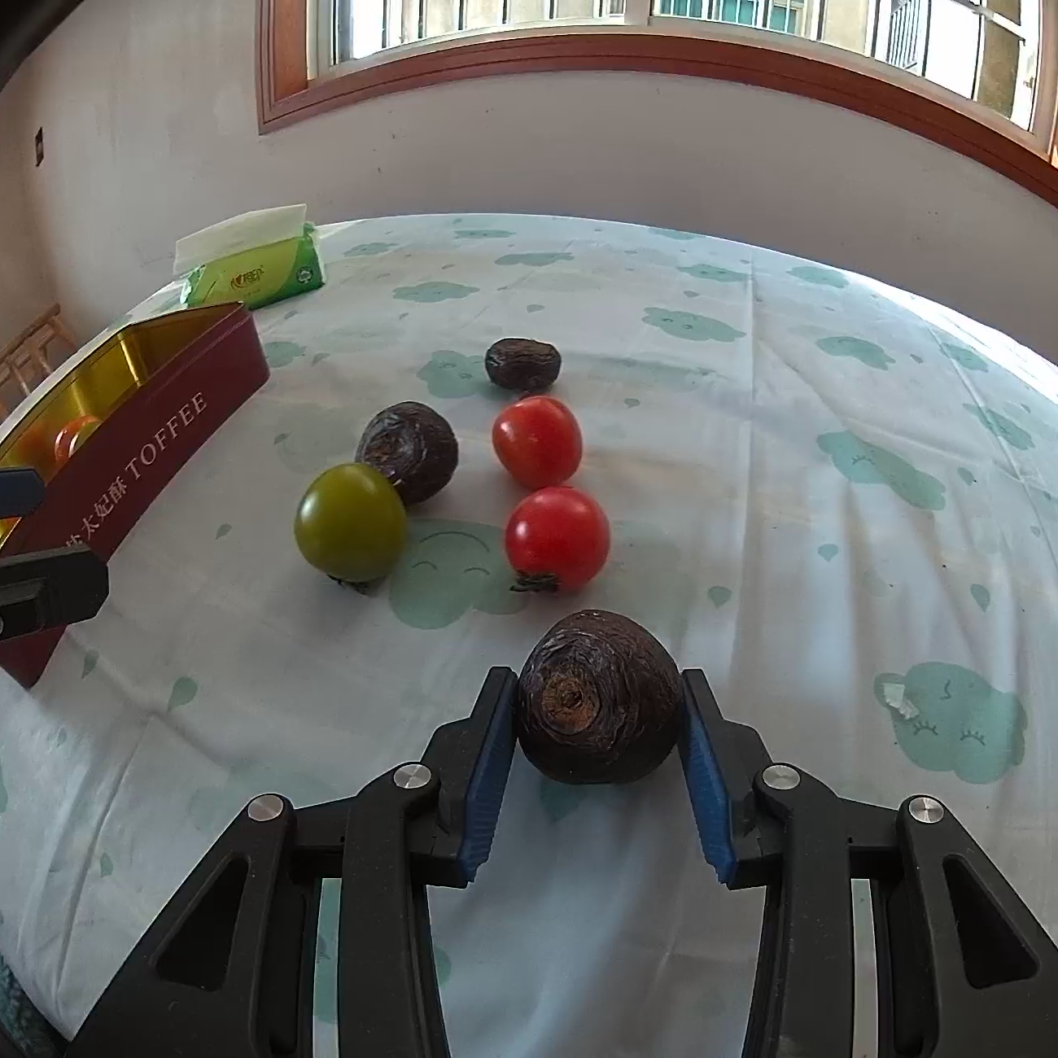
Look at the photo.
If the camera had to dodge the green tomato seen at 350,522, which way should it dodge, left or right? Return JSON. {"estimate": "right"}
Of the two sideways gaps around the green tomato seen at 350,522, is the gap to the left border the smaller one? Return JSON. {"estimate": "yes"}
